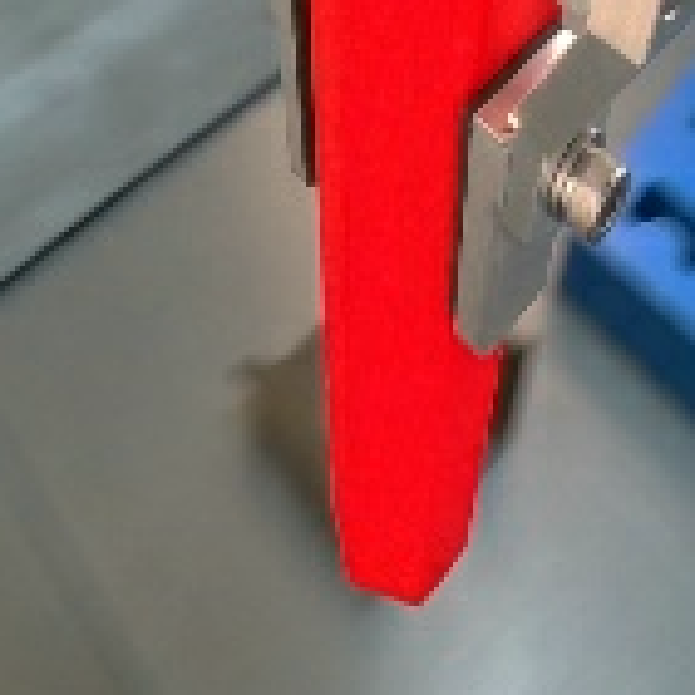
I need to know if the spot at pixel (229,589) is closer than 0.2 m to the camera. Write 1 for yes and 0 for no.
0
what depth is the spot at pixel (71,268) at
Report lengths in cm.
Maybe 50.6 cm.
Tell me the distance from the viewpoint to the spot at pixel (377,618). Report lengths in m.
I'd say 0.402 m.
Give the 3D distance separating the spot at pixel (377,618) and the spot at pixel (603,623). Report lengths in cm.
~11.9 cm
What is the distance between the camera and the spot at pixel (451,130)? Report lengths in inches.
Depth: 4.6 in.
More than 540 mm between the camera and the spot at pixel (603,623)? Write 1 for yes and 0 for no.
0
